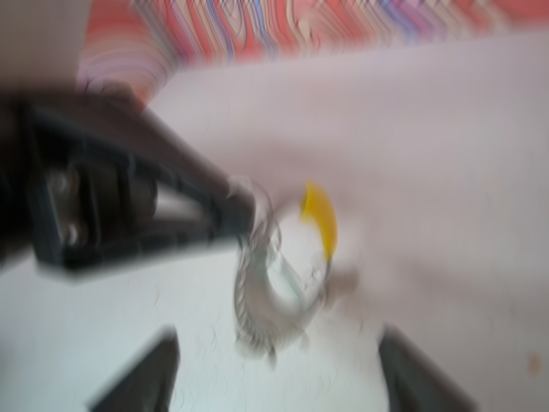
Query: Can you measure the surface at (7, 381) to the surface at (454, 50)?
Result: 29.4 inches.
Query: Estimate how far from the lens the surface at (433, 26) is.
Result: 15.7 inches.
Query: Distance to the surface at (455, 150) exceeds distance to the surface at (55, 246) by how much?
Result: 6.6 inches.
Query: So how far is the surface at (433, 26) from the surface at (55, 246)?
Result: 21.2 inches.
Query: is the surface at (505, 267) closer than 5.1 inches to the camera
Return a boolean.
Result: False
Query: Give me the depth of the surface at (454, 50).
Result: 13.5 inches.
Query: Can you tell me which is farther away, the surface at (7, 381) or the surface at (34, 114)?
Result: The surface at (7, 381).
